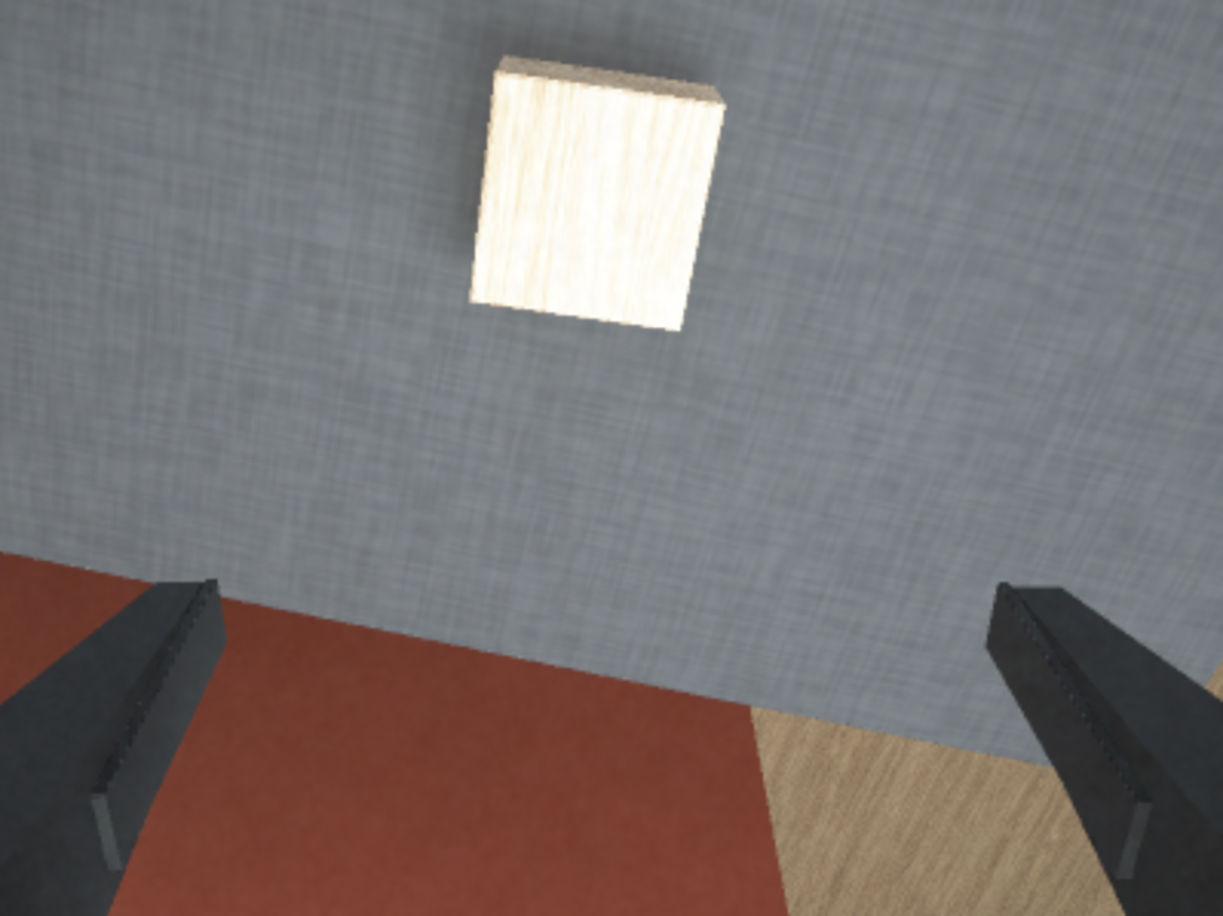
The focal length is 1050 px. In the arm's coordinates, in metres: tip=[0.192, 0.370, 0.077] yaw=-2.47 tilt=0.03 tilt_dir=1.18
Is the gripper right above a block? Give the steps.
Block: at (593, 191)
Spot straight below the gripper: (601, 189)
Gap right in the picture ≈ -0.002 m
Gap up in the picture ≈ -0.001 m
Picture right, in the arm's axes = (cos(yaw), sin(yaw)) = (cos(-2.47), sin(-2.47)) = (-0.783, -0.622)
Picture up, in the arm's axes = (-sin(yaw), cos(yaw)) = (0.622, -0.783)
Move = gap right * picture right + gap up * picture up = -0.002 * (-0.783, -0.622) + (-0.001) * (0.622, -0.783) = (0.001, 0.002) m
New position = tip + move = (0.192, 0.370) + (0.001, 0.002) = (0.193, 0.372) m
Distance to move = sqrt(0.001^2 + 0.002^2) = 0.002 m
Lined up (within 0.02 m)? 0.002 < 0.02, so yes
